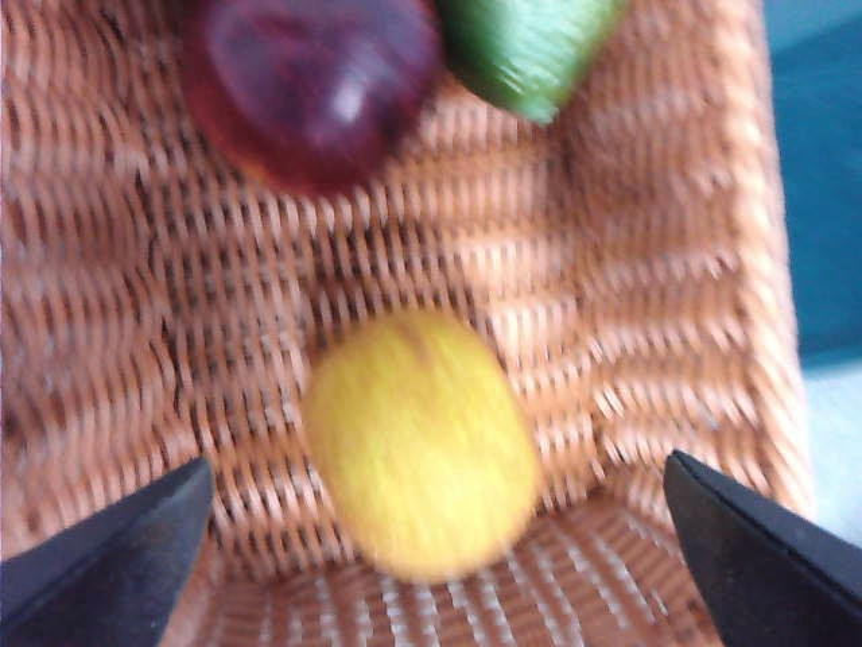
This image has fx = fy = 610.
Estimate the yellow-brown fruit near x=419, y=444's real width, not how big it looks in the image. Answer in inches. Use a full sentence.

A grasp on the yellow-brown fruit near x=419, y=444 requires a jaw opening of about 2.1 inches.

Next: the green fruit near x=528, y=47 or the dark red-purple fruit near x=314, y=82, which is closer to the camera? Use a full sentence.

Between the dark red-purple fruit near x=314, y=82 and the green fruit near x=528, y=47, the nearer to the camera turns out to be the dark red-purple fruit.

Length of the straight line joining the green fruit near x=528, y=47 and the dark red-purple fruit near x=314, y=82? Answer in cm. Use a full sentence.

distance from the green fruit near x=528, y=47 to the dark red-purple fruit near x=314, y=82 is roughly 5.5 centimetres

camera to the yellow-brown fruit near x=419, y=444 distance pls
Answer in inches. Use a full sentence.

The z-distance from the camera to the yellow-brown fruit near x=419, y=444 is 5.8 inches.

